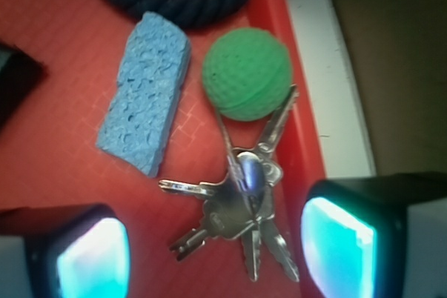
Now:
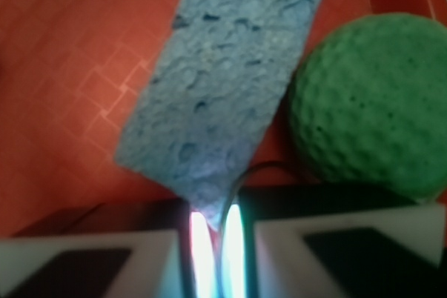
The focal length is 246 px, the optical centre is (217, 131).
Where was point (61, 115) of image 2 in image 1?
[85, 94]
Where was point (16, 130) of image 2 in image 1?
[61, 102]
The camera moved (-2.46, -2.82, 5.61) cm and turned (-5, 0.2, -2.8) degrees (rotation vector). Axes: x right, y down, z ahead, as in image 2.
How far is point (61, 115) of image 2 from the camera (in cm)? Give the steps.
Same point in image 1: (85, 94)
Lens distortion: too large to triangulate
Estimated depth ≈ 6.2 cm
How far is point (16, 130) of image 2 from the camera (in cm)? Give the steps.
Same point in image 1: (61, 102)
Lens distortion: too large to triangulate
Estimated depth ≈ 6.0 cm
